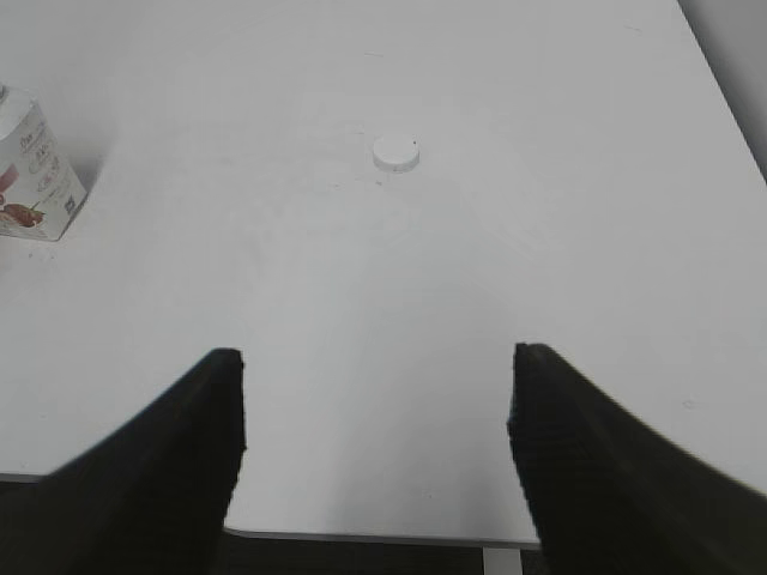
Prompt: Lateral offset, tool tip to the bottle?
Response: Left: 22.0 cm.

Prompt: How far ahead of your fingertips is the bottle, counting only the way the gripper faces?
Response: 28.8 cm.

